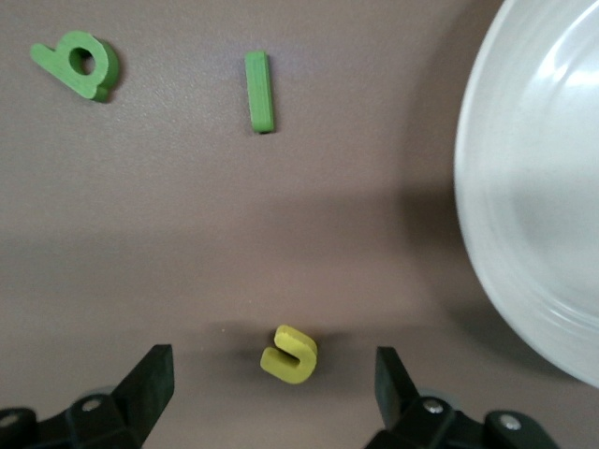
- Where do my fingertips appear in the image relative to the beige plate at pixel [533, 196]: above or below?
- The fingertips appear below the beige plate at pixel [533, 196] in the image.
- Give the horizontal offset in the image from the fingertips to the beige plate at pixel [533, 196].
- My estimate is 107 mm to the right.
